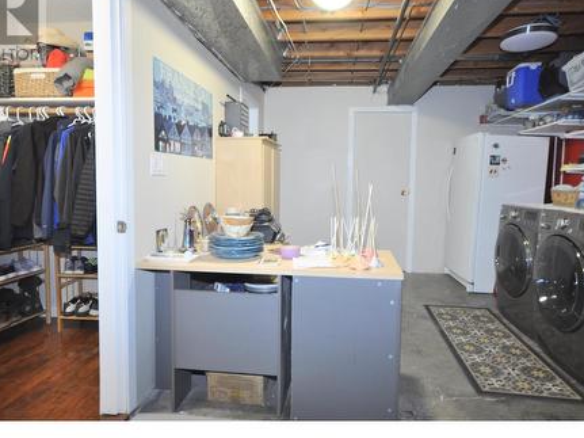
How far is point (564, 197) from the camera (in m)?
2.521
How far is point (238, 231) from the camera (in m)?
1.777
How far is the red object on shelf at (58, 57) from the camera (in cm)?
218.0
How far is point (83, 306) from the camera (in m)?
2.420
